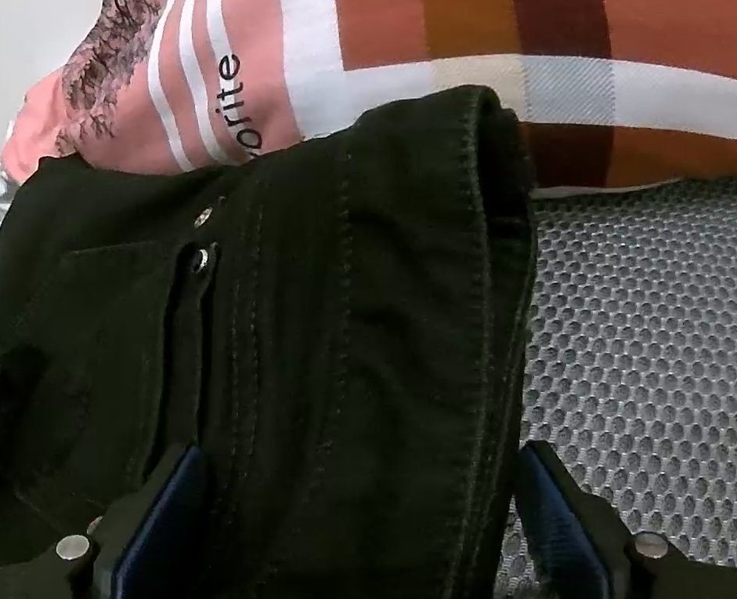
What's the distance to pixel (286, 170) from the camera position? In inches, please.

Approximately 5 in.

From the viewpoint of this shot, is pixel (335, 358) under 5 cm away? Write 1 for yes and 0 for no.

0

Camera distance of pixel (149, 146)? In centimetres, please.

The camera is 20 cm from pixel (149, 146).

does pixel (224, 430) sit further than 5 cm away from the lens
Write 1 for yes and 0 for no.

1

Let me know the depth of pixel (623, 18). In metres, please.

About 0.12 m.

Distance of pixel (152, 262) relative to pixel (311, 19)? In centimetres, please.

That's roughly 10 cm.

